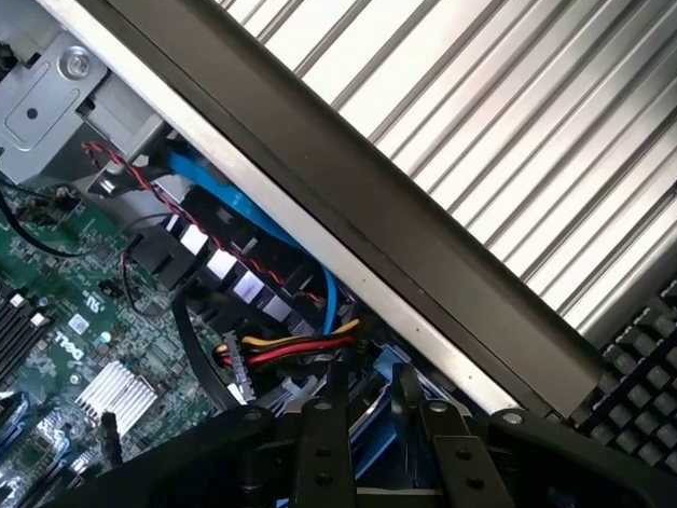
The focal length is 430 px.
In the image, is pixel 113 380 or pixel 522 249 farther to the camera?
pixel 522 249

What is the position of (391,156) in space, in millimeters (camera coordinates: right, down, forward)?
(43, -78, 341)

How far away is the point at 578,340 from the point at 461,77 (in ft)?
0.81

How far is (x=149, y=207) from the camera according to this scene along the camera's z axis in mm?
330

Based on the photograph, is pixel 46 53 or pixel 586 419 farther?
pixel 586 419

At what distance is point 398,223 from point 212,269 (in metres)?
0.13

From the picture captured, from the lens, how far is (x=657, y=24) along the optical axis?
1.094ft

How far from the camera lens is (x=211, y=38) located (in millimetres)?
164

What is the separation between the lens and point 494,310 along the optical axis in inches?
6.43

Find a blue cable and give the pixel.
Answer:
[240,202]

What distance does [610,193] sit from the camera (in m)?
0.34

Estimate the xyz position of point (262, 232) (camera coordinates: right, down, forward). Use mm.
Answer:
(-42, -12, 232)

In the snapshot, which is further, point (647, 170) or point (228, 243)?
point (647, 170)

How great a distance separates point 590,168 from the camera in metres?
0.34

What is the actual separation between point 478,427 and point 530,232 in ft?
0.89

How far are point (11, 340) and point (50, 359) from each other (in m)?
0.03

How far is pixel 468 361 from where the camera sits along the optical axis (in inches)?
6.49

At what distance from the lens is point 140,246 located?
244 mm
